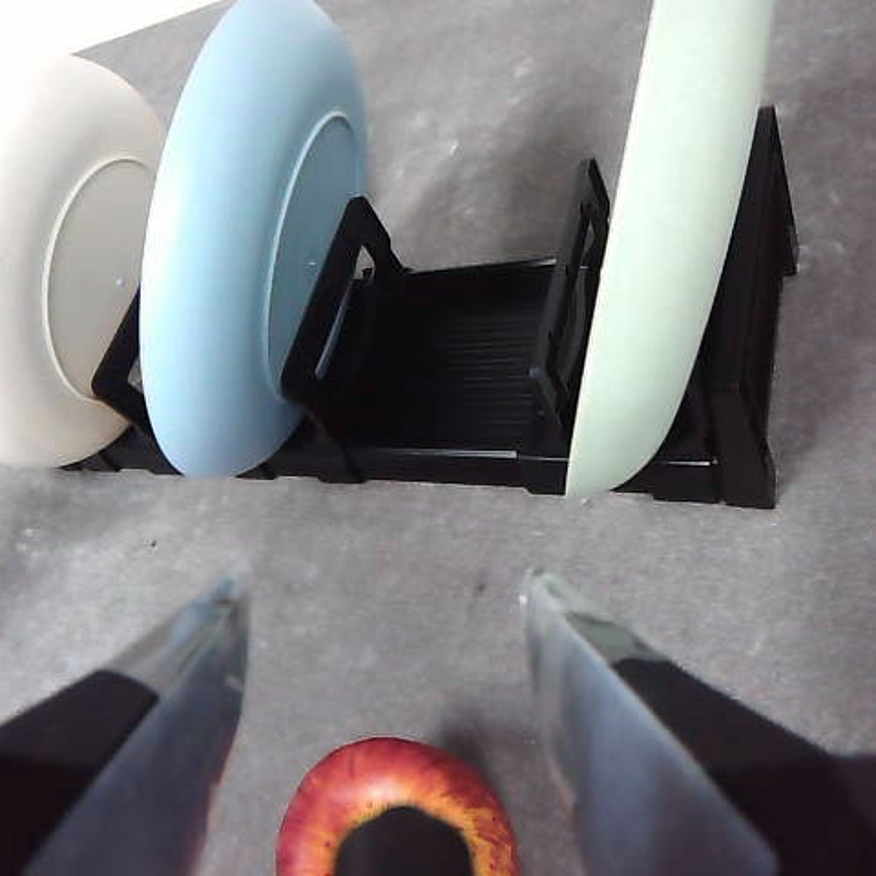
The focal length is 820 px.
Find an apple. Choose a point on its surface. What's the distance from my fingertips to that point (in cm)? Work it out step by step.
Where the fingertips would meet: pixel (389, 594), depth ≈ 13.4 cm
Apple: pixel (382, 807), depth ≈ 24.3 cm
Forward = object depth − fingertip depth = 24.3 − 13.4 = 10.9 cm
Right of the fingertips ≈ -0.2 cm
Down from the fingertips ≈ 8.4 cm
Distance = √(forward² + right² + down²) = √(10.9² + (-0.2)² + 8.4²) = 13.8 cm
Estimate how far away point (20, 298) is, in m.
0.357
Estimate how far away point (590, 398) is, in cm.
21.0
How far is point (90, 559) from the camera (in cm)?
45.1
